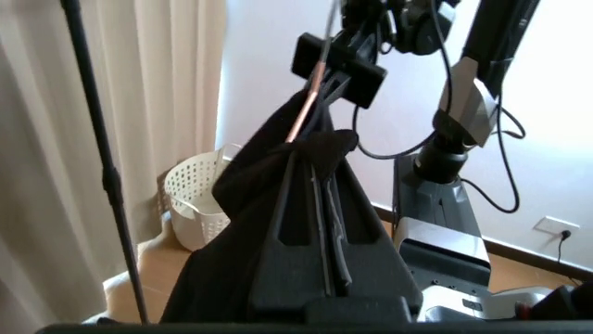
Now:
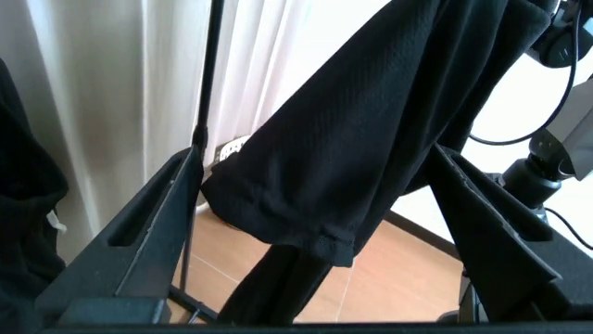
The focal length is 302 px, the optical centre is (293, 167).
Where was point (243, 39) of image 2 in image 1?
[156, 61]
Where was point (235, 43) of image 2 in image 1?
[148, 66]
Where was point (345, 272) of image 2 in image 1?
hidden
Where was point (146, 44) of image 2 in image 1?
[29, 90]
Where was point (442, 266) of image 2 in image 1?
hidden
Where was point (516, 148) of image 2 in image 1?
hidden
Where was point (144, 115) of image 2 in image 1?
[52, 163]
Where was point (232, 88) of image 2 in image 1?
[158, 112]
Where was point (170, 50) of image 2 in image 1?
[64, 91]
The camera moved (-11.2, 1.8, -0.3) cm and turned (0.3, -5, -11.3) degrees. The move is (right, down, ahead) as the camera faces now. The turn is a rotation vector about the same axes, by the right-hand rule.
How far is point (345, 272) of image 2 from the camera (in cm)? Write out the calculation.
Same point in image 1: hidden, so can't triangulate
Depth by eye ≈ 145.3 cm
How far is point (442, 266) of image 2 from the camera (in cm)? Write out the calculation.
Same point in image 1: hidden, so can't triangulate
Depth by eye ≈ 162.5 cm
